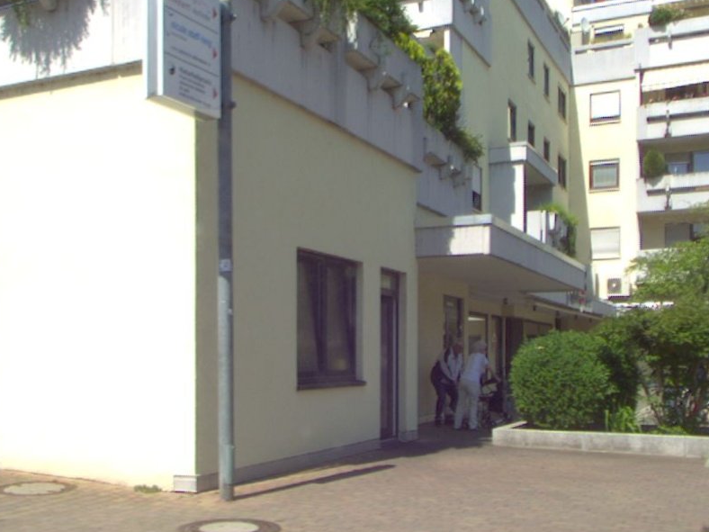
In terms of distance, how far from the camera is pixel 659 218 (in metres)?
36.9

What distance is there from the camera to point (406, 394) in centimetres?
1302

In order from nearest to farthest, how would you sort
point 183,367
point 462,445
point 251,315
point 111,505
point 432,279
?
point 111,505 → point 183,367 → point 251,315 → point 462,445 → point 432,279

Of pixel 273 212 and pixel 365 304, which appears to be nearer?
pixel 273 212

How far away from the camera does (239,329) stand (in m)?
8.70

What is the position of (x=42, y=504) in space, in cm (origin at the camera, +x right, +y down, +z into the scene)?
(-265, 194, 716)

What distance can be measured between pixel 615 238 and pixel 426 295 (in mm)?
22839

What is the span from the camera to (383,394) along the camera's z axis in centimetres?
1268

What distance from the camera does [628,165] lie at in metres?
37.6

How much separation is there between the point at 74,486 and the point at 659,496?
5.45 m

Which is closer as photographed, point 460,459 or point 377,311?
point 460,459

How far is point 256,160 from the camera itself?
918 cm

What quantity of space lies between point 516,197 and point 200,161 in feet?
62.3

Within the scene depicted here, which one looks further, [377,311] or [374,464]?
[377,311]

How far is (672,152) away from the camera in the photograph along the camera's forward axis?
37010 millimetres

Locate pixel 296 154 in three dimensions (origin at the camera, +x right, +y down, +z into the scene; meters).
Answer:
(-0.66, -1.18, 9.99)

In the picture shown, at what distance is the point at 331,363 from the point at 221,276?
3.18 m

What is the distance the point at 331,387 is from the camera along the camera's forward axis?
10.5 meters

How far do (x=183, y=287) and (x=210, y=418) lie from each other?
1201 millimetres

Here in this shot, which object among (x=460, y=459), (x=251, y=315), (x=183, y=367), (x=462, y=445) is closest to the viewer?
(x=183, y=367)

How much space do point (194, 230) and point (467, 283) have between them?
440 inches

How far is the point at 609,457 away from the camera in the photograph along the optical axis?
11689mm

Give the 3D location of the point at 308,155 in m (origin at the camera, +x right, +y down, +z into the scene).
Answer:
(-0.55, -1.21, 10.26)
